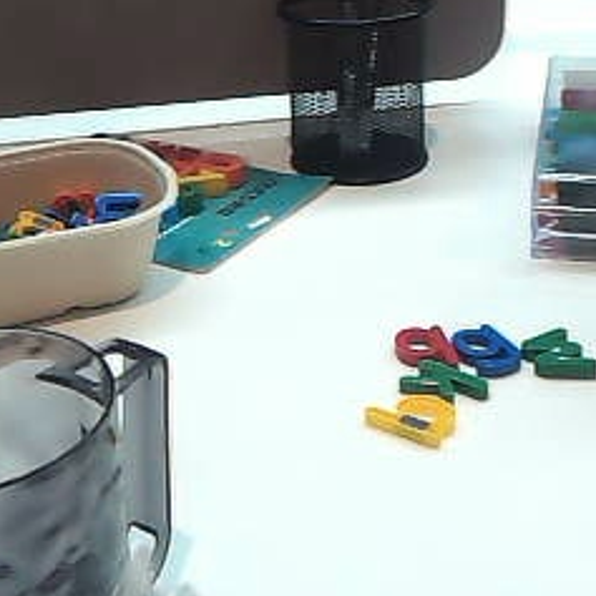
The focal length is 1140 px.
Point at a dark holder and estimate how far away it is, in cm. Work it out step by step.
Pixel: (353, 38)
Opposite edges: (290, 84), (421, 84)
Apparent span = 421 - 290 = 131 px
Actual span ~ 7.5 cm
Distance = focal length * actual span / apparent span = 1140 * 7.5 / 131 = 65.3 cm
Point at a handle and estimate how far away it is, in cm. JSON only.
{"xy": [142, 386], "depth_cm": 32.6}
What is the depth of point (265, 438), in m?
0.429
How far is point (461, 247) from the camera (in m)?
0.573
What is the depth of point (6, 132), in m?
0.746
